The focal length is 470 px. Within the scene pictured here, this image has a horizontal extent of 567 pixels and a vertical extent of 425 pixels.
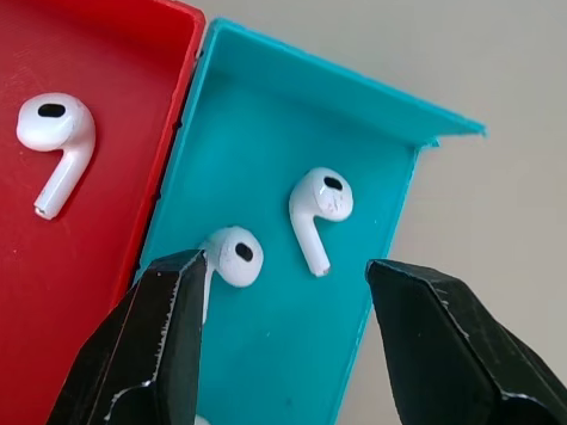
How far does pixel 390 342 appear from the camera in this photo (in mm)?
90

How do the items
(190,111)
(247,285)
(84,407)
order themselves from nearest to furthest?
(84,407)
(190,111)
(247,285)

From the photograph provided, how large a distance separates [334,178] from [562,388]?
95mm

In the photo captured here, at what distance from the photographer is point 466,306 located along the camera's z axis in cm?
7.5

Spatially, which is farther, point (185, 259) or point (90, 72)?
point (90, 72)

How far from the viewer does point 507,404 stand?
0.201 ft

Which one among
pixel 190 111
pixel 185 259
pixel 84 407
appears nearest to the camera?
pixel 84 407

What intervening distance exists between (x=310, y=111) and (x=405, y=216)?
4.8 centimetres

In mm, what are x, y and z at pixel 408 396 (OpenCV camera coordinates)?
(21, 32, 80)

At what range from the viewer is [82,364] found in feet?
0.205

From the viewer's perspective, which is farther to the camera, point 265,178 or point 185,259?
point 265,178

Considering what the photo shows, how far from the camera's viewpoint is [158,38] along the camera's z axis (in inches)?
5.12

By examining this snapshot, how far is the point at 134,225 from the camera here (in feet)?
0.456

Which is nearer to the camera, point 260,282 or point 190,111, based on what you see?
point 190,111

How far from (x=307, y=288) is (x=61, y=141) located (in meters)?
0.087

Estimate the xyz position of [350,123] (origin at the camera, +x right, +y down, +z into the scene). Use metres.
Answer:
(0.022, -0.029, 0.157)

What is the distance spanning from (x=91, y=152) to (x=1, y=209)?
1.22 inches

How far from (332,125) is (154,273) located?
9.6 cm

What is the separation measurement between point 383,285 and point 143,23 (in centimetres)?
8.9

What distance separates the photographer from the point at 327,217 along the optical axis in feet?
0.491

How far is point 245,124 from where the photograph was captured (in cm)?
14.9

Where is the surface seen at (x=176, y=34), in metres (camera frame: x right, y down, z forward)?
(-0.028, -0.046, 0.123)

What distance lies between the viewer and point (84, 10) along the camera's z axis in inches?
5.02
